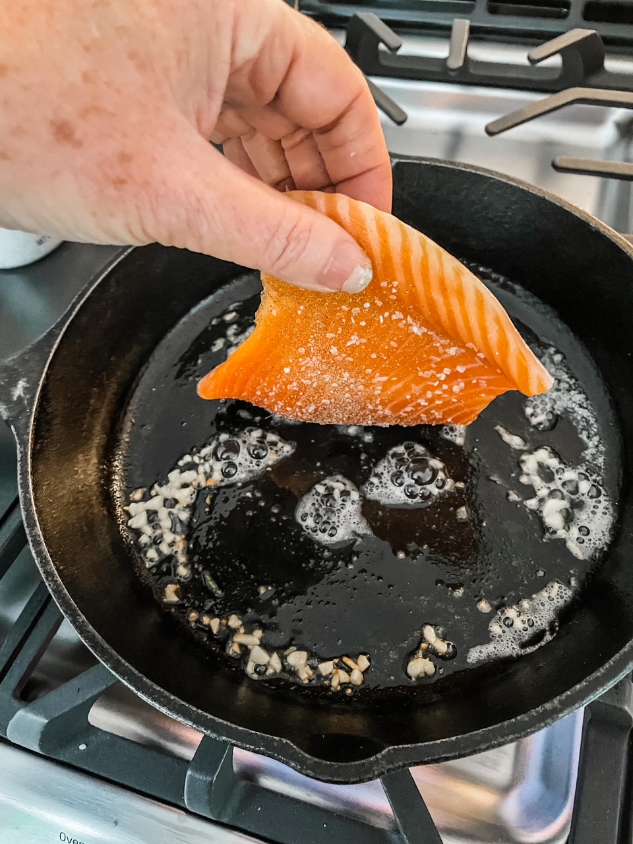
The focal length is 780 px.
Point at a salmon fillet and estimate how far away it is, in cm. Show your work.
Location: (380, 337)
Endpoints: (201, 380), (517, 332)
Span in pixels = √((517 − 201)² + (380 − 332)²) = 320 px
Real span ≈ 12.0 cm
Distance from the camera = focal length × real span ÷ span in pixels = 780 × 12.0 ÷ 320 = 29.2 cm
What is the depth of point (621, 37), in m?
0.36
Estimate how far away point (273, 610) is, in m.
0.29
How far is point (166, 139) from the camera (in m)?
0.22
